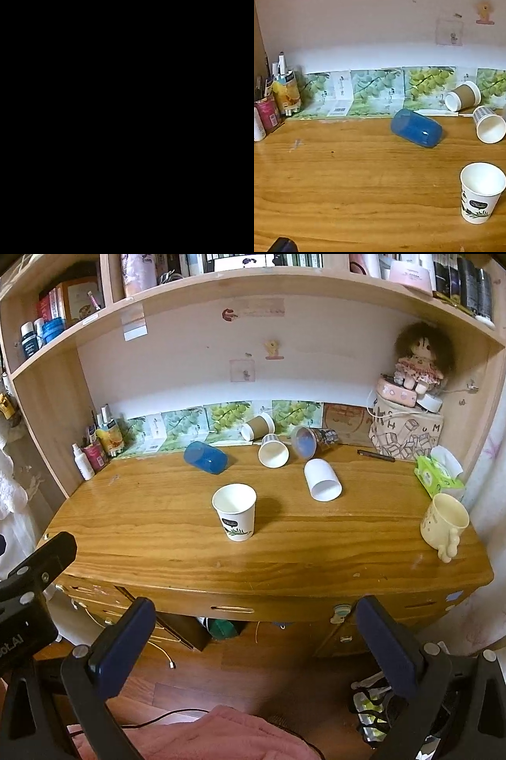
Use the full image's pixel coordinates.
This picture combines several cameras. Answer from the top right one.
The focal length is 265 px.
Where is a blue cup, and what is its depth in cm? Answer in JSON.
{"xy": [417, 128], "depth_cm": 57.2}
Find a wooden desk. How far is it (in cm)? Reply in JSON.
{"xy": [360, 205], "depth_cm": 47.3}
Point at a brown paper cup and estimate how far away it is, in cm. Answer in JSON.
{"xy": [463, 96], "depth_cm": 67.4}
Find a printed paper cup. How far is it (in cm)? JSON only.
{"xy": [482, 193], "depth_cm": 41.1}
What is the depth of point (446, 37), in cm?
64.2
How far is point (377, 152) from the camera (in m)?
0.59
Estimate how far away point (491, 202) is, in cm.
38.7
